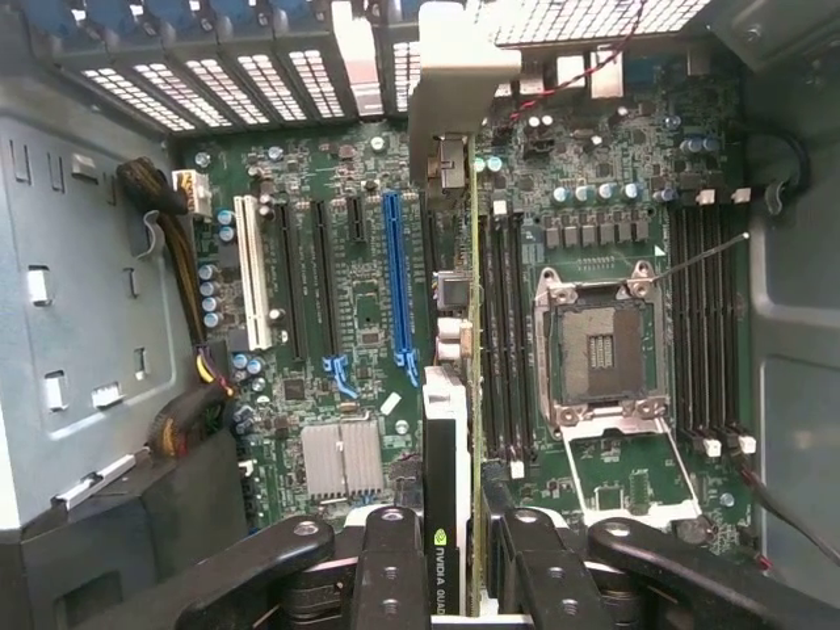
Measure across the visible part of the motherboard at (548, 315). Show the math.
Real size ≈ 31.9 cm
Opposite edges: (209, 335), (745, 304)
Apparent size = √((745 − 209)² + (335 − 304)²) = 537 px
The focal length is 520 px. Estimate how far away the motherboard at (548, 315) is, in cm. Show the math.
Depth = focal length × real size ÷ apparent size = 520 × 31.9 ÷ 537 = 30.9 cm
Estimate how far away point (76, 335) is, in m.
0.20
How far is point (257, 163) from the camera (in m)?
0.30
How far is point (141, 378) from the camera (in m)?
0.25
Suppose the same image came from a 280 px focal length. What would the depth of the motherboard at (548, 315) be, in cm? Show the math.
Depth = focal length × real size ÷ apparent size = 280 × 31.9 ÷ 537 = 16.6 cm
